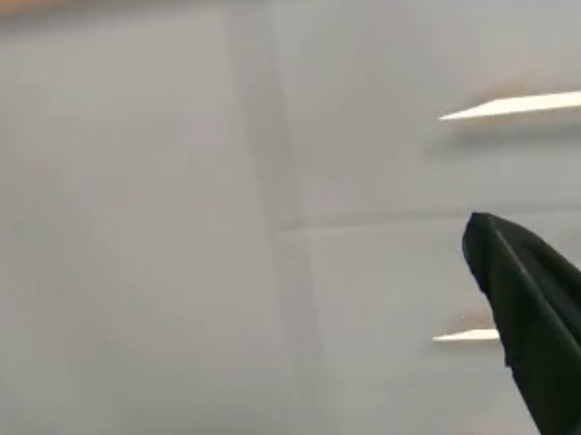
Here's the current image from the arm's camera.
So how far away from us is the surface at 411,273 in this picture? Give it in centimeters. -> I'd say 53.7 centimeters.
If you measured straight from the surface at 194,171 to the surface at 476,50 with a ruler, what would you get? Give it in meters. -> Around 0.203 meters.
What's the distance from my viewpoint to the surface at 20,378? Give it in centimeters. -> Roughly 69.4 centimeters from the viewpoint.
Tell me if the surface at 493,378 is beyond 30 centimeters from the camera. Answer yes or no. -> yes
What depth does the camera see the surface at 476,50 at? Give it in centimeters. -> 40.6 centimeters, roughly.
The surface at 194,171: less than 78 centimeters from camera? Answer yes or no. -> yes
